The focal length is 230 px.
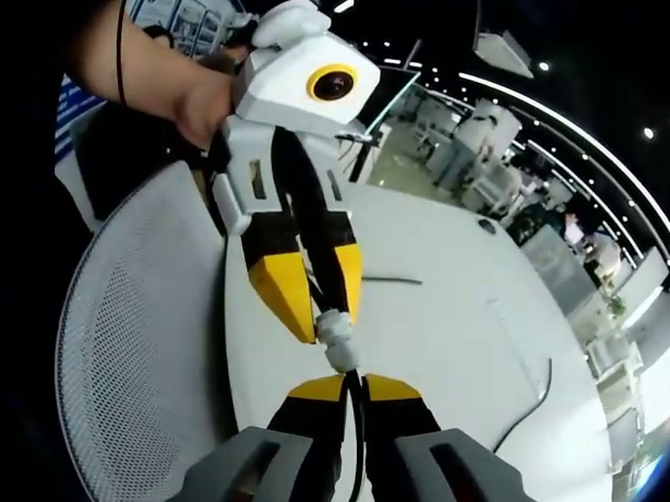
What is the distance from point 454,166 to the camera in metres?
3.127

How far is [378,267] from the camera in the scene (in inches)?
17.26

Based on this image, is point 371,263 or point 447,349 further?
point 371,263

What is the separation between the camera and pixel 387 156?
3.592m

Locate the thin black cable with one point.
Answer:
(357, 422)

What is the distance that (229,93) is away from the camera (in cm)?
11.1

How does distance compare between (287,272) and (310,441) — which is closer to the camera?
(310,441)

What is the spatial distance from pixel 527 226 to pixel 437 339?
2.400 metres

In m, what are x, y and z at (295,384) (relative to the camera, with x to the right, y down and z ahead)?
(-0.050, 0.160, 0.242)

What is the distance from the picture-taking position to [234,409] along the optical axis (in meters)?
0.198

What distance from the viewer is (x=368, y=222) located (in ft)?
1.793

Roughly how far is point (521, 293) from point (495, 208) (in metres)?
2.505

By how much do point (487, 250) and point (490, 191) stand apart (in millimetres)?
2445

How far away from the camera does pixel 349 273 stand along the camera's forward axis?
13.3cm

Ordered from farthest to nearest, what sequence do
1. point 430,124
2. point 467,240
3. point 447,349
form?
point 430,124 > point 467,240 > point 447,349

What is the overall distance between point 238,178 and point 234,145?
21 millimetres

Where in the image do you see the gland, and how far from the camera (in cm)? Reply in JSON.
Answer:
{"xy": [337, 335], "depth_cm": 10.9}

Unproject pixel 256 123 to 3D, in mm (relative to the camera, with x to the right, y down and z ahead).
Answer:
(-48, -78, 119)

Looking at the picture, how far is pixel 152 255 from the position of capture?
0.194 m
